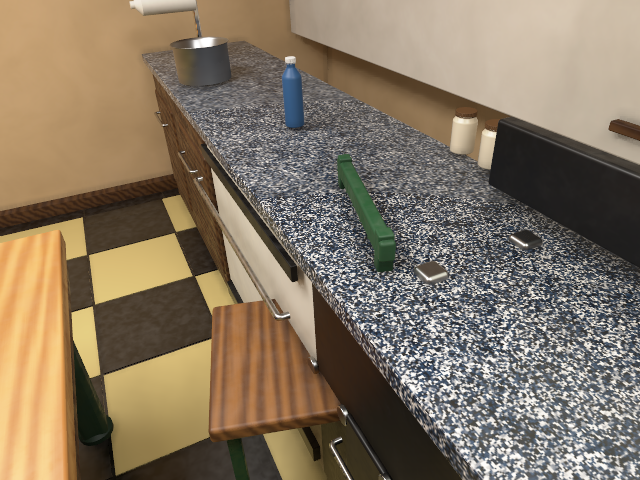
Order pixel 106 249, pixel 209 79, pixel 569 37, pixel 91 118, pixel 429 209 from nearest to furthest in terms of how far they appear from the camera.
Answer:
pixel 429 209 < pixel 569 37 < pixel 209 79 < pixel 106 249 < pixel 91 118

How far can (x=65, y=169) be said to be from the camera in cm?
316.6

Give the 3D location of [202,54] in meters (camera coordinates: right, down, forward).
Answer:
(-0.543, -0.857, 2.234)

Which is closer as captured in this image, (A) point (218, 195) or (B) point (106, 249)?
(A) point (218, 195)

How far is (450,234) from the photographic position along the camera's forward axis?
1.14 metres

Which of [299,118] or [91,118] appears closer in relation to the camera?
[299,118]

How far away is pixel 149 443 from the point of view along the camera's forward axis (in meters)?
1.73

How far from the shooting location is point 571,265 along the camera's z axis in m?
1.02

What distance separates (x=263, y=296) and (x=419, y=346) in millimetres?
584

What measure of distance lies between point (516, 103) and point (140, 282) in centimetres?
196.6

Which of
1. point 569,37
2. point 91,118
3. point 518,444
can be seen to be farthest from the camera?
point 91,118

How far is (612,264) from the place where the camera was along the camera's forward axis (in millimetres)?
1016

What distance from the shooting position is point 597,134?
4.822 ft

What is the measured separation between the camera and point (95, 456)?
5.564 feet

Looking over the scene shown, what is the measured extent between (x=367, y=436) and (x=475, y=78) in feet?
4.63

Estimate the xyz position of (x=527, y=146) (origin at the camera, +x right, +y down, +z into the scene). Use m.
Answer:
(0.480, -0.216, 1.118)

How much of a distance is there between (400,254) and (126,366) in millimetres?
1483

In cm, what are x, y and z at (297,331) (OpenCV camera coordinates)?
(-6.7, 27.2, 143.6)

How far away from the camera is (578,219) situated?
1.04 metres

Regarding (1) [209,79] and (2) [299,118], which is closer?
(2) [299,118]

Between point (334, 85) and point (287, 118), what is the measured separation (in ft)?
6.50

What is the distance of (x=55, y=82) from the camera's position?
2.91 metres

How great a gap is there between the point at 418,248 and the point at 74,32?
2697 mm
